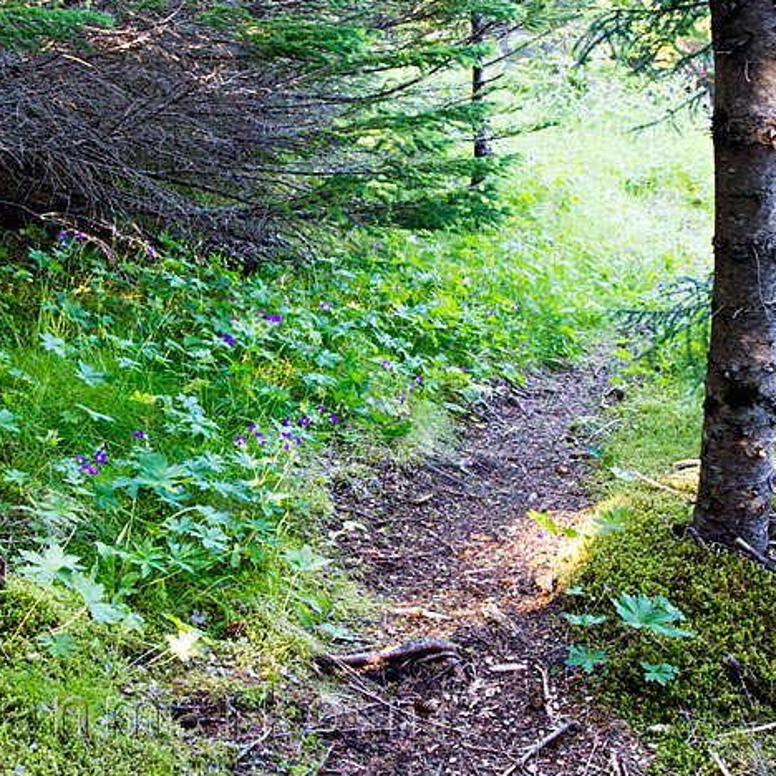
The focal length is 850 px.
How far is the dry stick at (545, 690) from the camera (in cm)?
310.9
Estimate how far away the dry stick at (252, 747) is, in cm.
266.6
